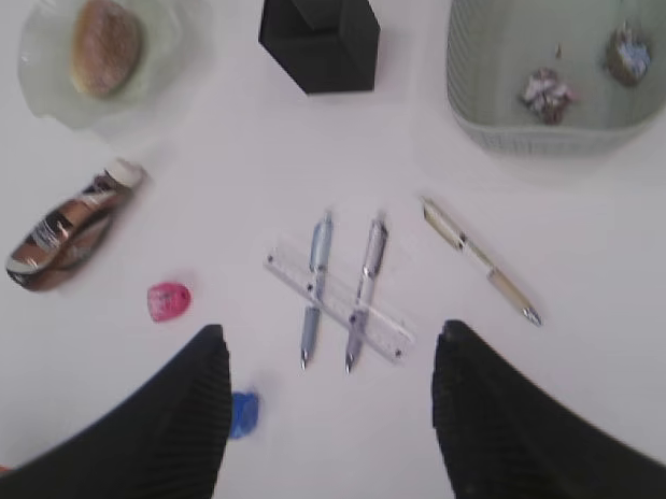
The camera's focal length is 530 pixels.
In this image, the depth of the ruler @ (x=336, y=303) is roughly 0.480 m.
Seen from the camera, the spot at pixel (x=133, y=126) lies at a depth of 0.600 m.
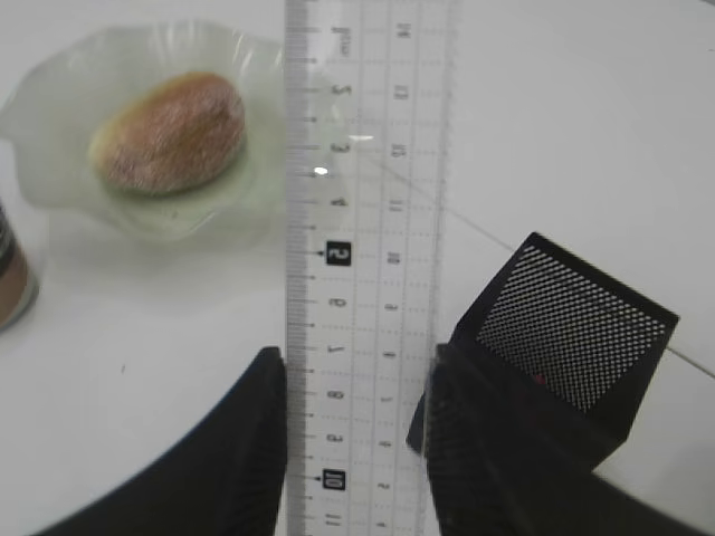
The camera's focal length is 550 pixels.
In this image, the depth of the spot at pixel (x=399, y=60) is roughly 0.102 m.
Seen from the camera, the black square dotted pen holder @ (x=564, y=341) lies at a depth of 0.266 m.
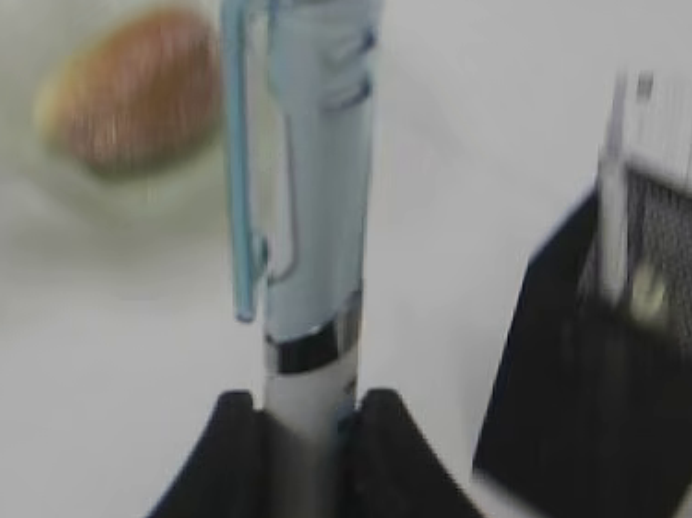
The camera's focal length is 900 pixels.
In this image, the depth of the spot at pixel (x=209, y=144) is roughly 0.487 m.
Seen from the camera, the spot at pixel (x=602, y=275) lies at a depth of 0.292 m.
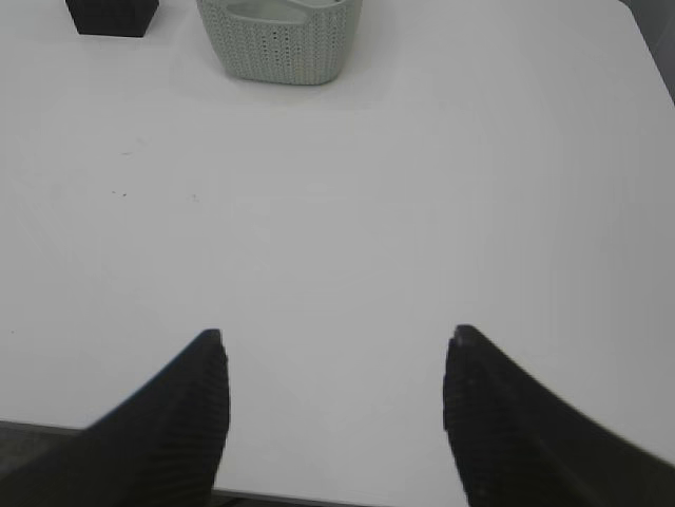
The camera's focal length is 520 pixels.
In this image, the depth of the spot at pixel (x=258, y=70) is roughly 0.506 m.
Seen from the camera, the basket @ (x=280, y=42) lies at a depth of 0.472 m.
